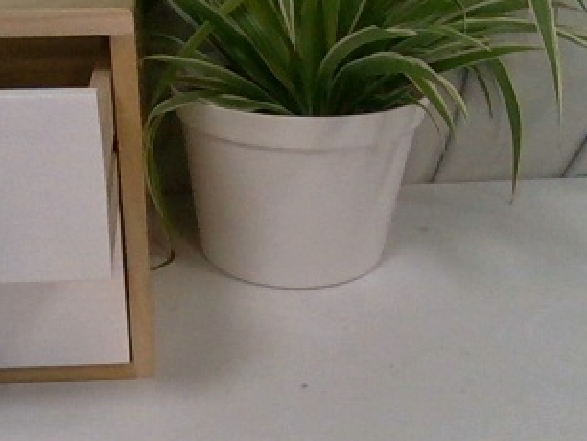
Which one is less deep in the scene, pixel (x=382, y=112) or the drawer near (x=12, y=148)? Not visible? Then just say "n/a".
The drawer near (x=12, y=148).
